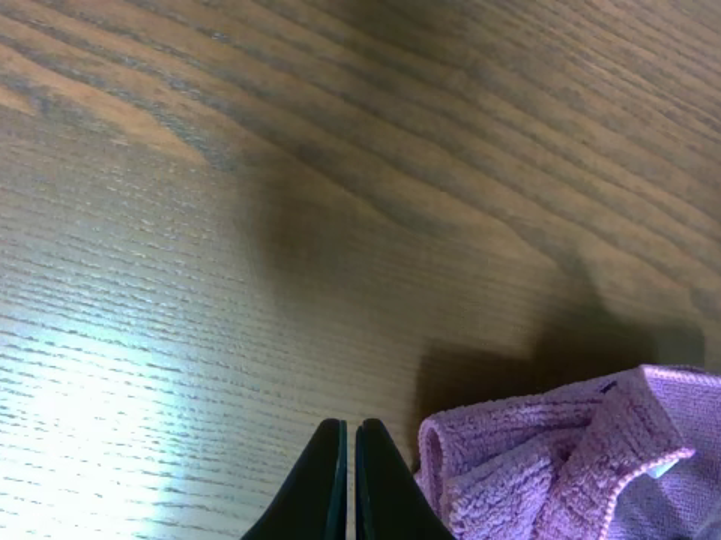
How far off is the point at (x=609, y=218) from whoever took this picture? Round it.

about 9 inches

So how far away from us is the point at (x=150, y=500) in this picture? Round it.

about 7 inches

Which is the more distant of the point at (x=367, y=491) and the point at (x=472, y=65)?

the point at (x=472, y=65)

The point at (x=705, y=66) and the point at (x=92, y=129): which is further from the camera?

the point at (x=705, y=66)

